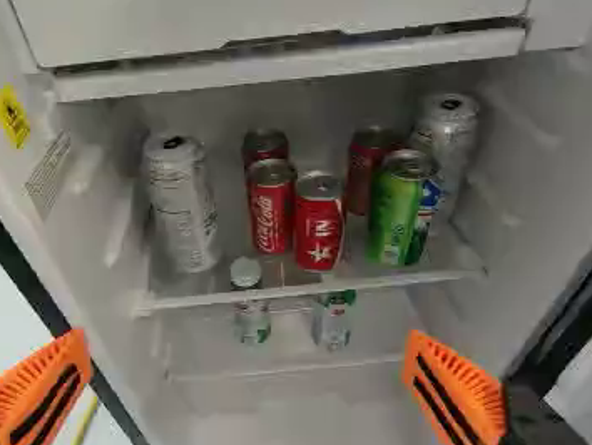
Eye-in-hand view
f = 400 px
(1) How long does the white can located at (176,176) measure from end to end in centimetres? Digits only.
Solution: 15.5
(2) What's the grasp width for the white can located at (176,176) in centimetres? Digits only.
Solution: 6.2
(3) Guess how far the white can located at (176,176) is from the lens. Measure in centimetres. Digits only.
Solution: 38.2
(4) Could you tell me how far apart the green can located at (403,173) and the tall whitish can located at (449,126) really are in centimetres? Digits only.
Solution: 6.5
